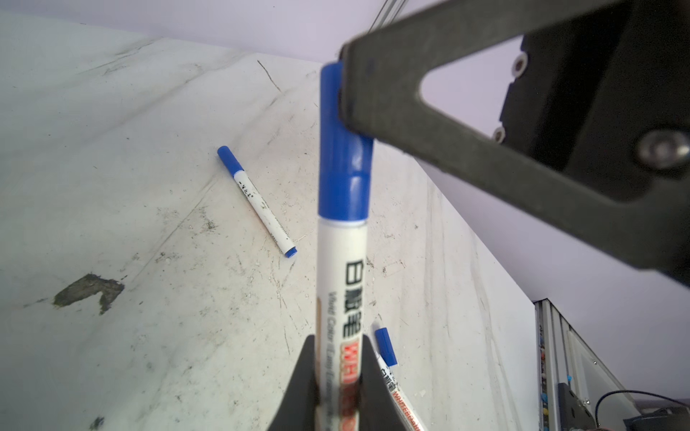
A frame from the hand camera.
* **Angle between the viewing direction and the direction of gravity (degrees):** 49
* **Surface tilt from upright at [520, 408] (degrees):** 90
